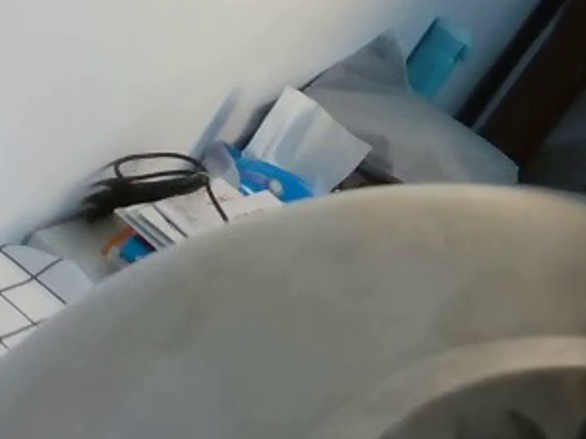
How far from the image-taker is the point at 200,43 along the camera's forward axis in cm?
114.2

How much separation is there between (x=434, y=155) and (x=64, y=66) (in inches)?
40.12

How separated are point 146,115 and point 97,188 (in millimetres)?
109

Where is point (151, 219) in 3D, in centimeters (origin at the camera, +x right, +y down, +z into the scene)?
(-15.4, 0.0, 126.7)

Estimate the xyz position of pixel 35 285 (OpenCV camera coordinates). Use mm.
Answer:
(-221, 57, 1000)

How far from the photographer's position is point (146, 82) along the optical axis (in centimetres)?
109.2

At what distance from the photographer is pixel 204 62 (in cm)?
118.6

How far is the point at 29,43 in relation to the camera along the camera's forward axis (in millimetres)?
855

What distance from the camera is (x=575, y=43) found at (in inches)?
120.25

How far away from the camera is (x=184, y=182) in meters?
1.356

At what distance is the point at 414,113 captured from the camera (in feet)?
6.522

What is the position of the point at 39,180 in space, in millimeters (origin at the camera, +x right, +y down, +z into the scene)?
(-224, -34, 1027)

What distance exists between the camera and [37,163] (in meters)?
1.000

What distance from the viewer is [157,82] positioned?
1.114 meters
